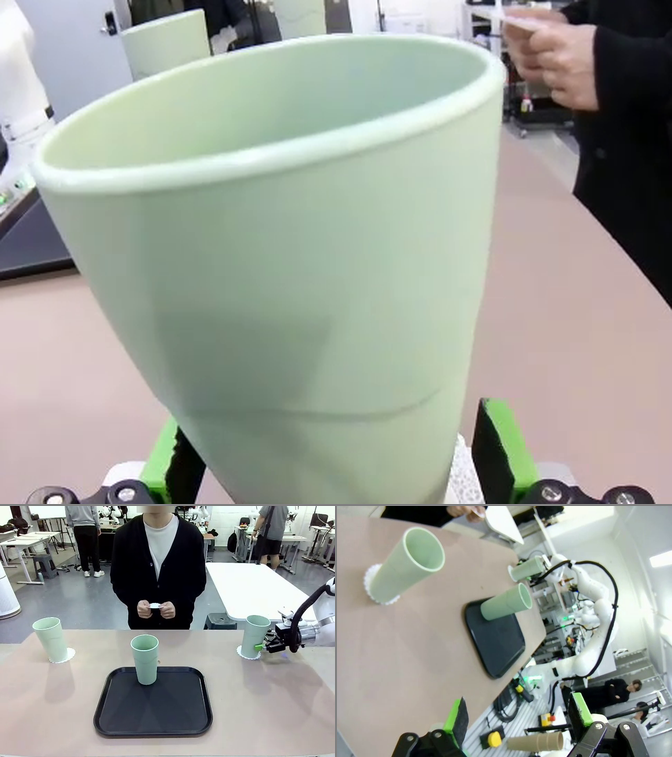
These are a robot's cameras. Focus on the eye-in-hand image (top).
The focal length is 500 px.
Is it the point at (595, 138) or the point at (20, 460) that's closer to the camera? point at (20, 460)
Is it the point at (553, 326) or the point at (261, 393) that's closer to the camera? point at (261, 393)
Is it the point at (12, 156) or the point at (502, 275) that's closer to the camera? point at (502, 275)
